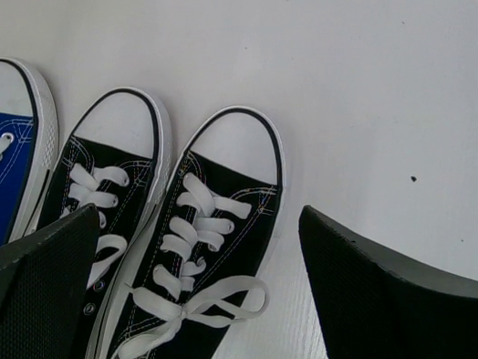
Give me the depth of the shoe at (x=185, y=277).
21.8 cm or so.

how far is the shoe at (x=185, y=277) off the gripper centerline, left or right?
Roughly 0.8 cm left.

